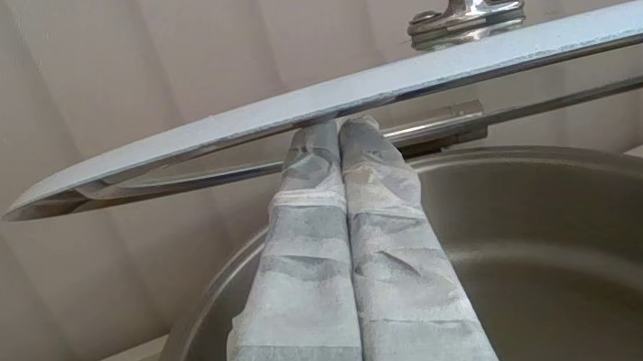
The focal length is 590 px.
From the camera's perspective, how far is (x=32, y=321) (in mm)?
444

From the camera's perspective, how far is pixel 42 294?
436 millimetres

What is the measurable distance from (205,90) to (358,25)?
11.8 centimetres

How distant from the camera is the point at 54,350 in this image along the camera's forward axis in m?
0.46

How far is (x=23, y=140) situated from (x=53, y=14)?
8.7 cm

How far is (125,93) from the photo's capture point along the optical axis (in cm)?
38.9

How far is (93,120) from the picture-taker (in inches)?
15.37

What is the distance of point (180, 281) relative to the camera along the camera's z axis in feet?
1.52

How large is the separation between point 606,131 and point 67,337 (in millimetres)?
481

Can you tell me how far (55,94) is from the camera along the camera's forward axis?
14.77 inches

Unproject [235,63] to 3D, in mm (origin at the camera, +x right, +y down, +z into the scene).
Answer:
(-60, -81, 403)

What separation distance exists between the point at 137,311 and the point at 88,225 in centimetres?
8.9

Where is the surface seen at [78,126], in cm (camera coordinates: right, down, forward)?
(-16.5, -3.6, 38.8)

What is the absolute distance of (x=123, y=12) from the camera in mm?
365

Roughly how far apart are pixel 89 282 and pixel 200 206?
0.347ft

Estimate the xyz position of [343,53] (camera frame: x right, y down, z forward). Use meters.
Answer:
(0.015, -0.091, 0.423)

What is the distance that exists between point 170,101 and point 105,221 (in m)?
0.10

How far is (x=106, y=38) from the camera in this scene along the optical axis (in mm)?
370
